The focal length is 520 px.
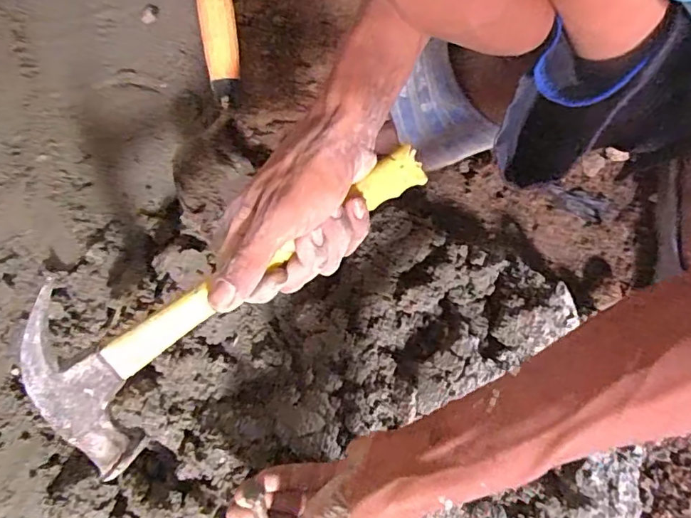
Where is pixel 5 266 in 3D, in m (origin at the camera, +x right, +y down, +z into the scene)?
(-0.310, 0.007, 0.476)

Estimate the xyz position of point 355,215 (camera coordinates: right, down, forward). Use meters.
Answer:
(0.006, -0.028, 0.332)

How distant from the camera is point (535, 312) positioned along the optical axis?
417 mm

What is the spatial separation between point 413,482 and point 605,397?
0.366 ft

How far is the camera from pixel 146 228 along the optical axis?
0.484 metres

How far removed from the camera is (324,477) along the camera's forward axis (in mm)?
368

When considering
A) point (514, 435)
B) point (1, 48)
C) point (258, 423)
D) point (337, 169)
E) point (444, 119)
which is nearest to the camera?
point (514, 435)

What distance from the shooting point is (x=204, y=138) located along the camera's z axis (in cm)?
43.6

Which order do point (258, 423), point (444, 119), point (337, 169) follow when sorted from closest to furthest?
point (337, 169), point (258, 423), point (444, 119)

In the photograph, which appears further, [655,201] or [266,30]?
[266,30]

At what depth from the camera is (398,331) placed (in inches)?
17.25

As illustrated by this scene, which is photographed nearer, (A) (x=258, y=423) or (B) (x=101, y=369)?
(B) (x=101, y=369)

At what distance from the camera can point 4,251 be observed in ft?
1.562

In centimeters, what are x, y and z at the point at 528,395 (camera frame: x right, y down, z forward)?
(9.9, 7.4, 28.1)

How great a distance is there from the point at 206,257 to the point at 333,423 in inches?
6.73

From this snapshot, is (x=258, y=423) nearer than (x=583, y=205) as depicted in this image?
Yes

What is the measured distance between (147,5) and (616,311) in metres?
0.508

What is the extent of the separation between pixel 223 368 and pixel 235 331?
0.106 feet

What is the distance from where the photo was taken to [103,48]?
1.680ft

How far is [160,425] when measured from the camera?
1.390 feet

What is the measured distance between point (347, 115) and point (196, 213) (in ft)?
0.569

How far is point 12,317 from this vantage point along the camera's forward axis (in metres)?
0.463

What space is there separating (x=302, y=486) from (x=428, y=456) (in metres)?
0.120
